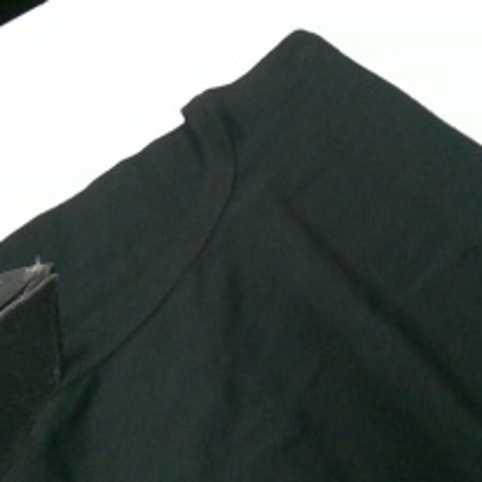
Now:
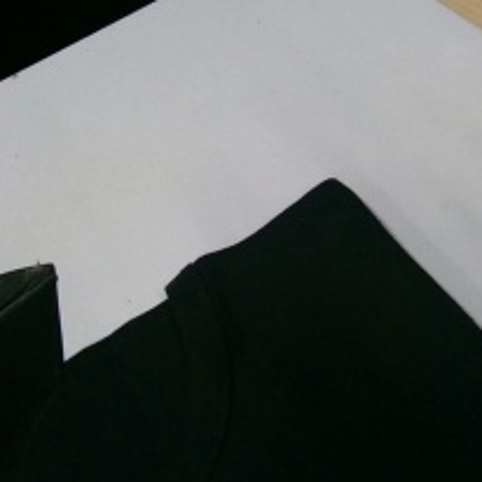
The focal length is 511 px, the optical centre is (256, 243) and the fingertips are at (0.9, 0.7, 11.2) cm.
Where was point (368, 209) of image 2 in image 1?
[341, 52]
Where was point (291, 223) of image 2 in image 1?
[273, 64]
